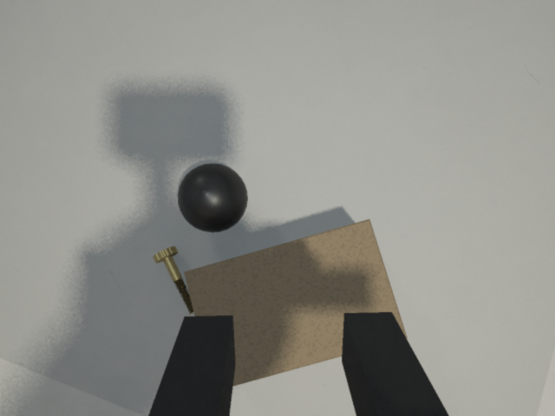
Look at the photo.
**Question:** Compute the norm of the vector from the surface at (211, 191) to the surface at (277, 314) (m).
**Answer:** about 0.071 m

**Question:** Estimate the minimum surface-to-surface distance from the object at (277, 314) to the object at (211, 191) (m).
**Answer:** about 0.017 m

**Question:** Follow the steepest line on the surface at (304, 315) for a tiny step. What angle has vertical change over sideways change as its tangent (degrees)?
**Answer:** about 0 deg

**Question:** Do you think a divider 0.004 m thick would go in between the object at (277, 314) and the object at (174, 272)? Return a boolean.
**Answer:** true

